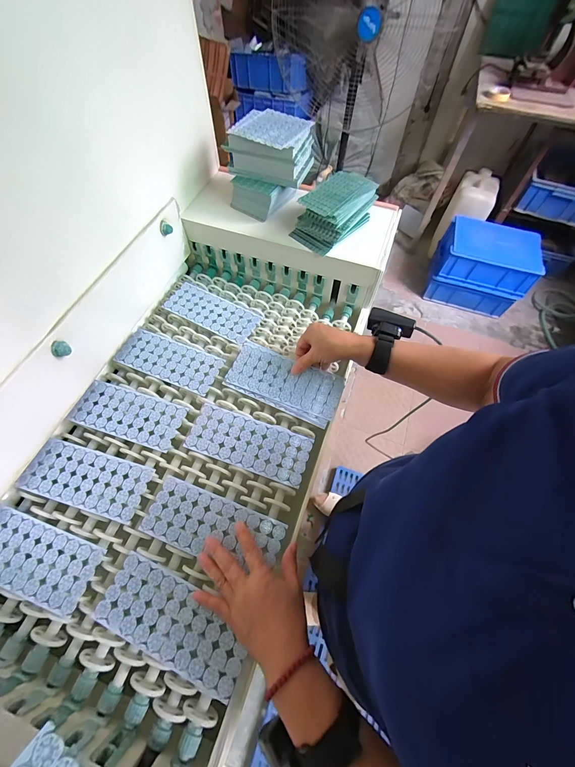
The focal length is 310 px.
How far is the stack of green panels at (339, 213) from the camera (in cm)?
58.3
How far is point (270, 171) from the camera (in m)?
0.536
